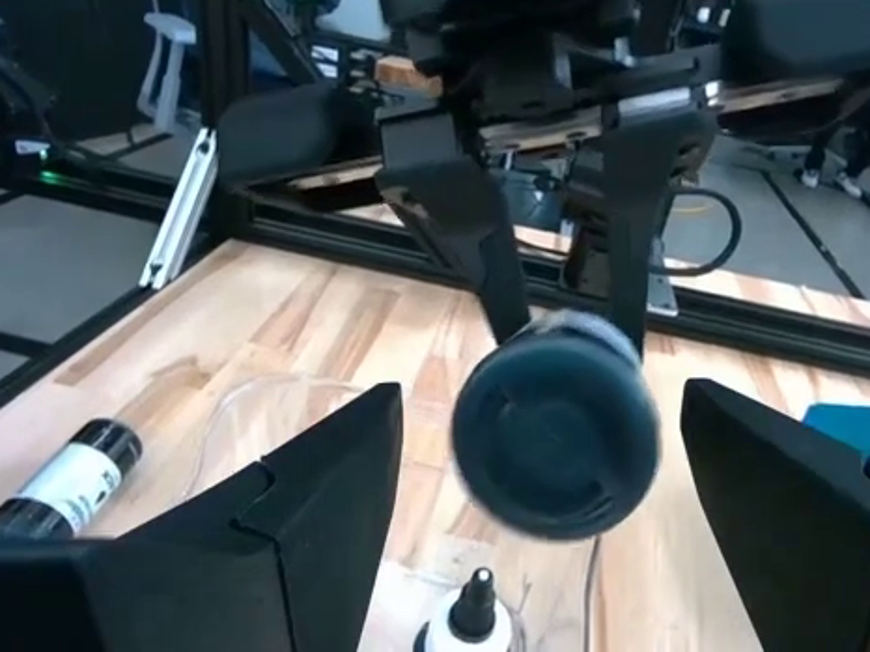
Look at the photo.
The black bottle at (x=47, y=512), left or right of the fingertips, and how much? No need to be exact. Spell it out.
Left by nine inches
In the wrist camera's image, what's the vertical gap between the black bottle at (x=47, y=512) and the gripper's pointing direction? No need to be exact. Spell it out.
Down by five inches
